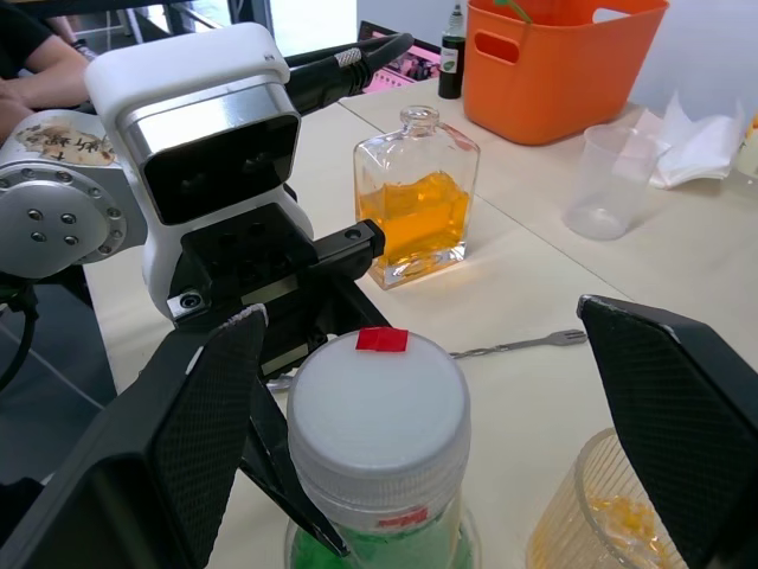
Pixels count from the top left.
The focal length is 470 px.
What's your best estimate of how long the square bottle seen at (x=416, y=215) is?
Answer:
About 0.145 m.
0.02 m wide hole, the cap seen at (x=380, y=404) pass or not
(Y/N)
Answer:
N.
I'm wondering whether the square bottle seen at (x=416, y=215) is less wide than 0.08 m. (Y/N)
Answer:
N.
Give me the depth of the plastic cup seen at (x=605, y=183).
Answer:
About 0.430 m.
